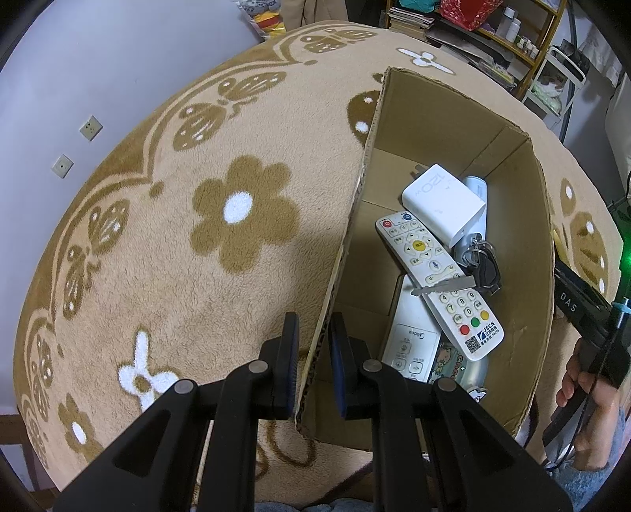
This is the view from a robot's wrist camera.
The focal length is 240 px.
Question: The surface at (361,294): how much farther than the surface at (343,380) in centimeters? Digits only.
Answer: 12.3

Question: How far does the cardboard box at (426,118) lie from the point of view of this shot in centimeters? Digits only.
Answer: 16.9

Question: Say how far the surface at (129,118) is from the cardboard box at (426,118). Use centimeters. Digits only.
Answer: 45.3

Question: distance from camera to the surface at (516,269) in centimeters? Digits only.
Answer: 13.9

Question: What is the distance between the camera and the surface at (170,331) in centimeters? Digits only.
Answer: 19.4

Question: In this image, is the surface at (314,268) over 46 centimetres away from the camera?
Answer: No

